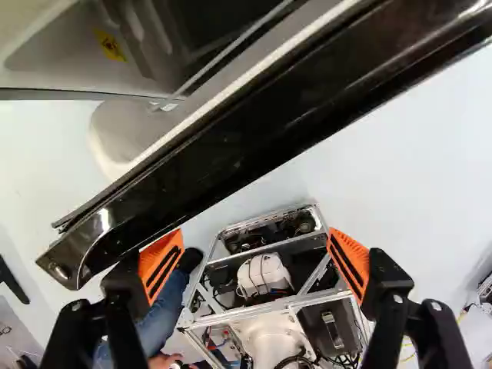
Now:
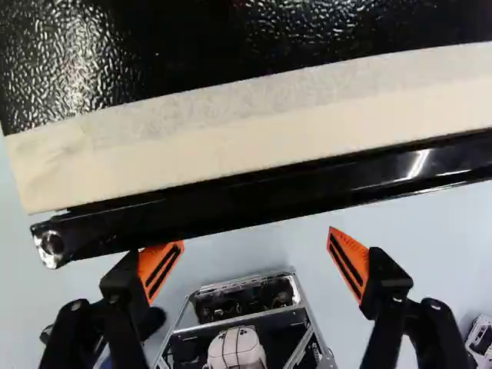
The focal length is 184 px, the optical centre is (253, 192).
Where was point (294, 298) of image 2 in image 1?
[315, 227]
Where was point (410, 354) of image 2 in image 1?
[441, 270]
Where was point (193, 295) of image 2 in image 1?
[221, 234]
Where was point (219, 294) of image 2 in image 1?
[244, 231]
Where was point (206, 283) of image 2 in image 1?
[232, 222]
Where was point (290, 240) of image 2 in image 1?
[309, 172]
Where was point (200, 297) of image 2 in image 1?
[227, 235]
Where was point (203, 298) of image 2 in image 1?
[230, 236]
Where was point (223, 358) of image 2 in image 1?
[250, 279]
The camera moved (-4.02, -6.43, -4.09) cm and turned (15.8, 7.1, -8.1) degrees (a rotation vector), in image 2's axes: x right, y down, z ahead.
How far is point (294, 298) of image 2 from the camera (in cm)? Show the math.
In image 1: (315, 227)
Lens distortion: small
With the camera's turn undone = (315, 227) rotated by (-15.8, -7.1, 8.1) degrees = (286, 289)
Shift in y = 289 - 298 = -9 px, too small to triangulate
Depth by eye ~ 85.0 cm
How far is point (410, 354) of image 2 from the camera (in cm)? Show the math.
In image 1: (441, 270)
Lens distortion: too large to triangulate
Depth by eye ~ 108.2 cm
